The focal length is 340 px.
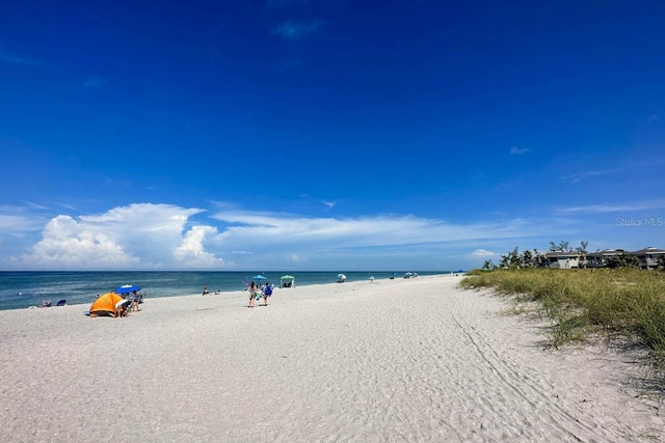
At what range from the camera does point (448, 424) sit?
466 cm

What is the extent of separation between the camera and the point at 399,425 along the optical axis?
4742 mm

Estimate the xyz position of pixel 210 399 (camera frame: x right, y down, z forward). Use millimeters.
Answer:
(-2141, 3134, 5945)

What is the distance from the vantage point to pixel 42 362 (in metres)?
8.71

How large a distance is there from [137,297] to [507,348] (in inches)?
1026

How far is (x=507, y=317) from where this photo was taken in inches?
459

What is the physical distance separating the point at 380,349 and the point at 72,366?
7716 millimetres

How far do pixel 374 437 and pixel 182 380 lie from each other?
4537 millimetres

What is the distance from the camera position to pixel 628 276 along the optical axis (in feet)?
37.6

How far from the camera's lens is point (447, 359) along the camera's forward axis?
25.1 ft

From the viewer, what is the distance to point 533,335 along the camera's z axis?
342 inches

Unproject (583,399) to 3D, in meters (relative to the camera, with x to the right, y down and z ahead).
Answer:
(3.62, 2.58, 4.89)

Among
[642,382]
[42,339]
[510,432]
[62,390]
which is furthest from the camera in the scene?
[42,339]

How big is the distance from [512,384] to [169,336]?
10.8 m

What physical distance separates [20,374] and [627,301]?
45.9 feet

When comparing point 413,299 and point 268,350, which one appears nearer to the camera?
point 268,350

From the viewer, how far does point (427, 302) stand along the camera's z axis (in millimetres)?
19578

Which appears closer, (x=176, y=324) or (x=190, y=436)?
(x=190, y=436)

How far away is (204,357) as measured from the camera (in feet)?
29.1

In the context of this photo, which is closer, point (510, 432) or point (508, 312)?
point (510, 432)

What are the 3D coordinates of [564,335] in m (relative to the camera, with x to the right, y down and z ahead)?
(5.14, 2.53, 7.50)

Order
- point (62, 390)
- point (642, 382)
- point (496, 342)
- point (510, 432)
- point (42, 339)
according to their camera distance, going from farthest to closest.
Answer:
1. point (42, 339)
2. point (496, 342)
3. point (62, 390)
4. point (642, 382)
5. point (510, 432)

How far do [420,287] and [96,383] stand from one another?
3115 cm
